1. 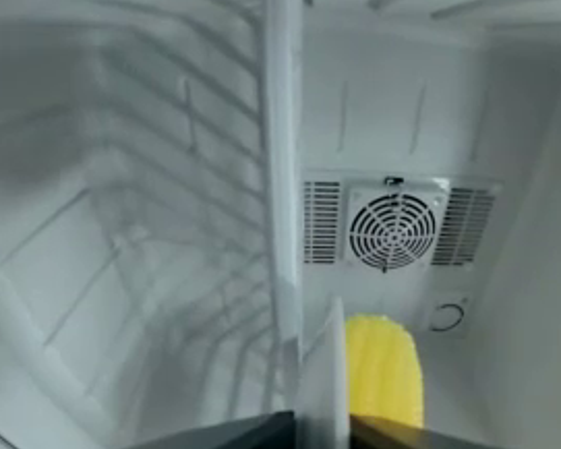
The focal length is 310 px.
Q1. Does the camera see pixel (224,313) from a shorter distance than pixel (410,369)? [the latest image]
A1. no

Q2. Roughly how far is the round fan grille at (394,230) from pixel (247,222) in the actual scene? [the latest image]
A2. 13.2 cm

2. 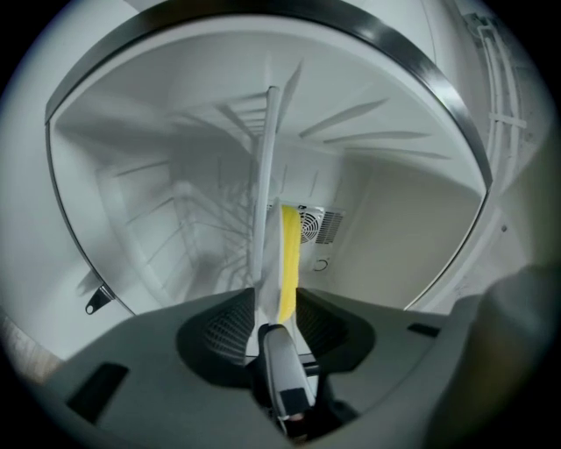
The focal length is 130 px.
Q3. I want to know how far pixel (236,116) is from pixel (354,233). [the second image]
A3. 31.4 cm

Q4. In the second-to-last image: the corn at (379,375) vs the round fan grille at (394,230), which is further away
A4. the round fan grille

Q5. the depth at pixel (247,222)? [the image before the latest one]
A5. 28.4 cm

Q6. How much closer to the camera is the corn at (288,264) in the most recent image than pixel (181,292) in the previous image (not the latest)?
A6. 18.0 cm

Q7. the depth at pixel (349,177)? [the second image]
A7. 24.0 cm

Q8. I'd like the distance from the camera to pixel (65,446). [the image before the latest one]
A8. 17.3 cm

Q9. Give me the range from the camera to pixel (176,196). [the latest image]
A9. 20.1 cm

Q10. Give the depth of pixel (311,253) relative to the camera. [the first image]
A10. 29.7 cm

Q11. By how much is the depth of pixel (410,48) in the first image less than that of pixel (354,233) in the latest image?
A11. 8.9 cm

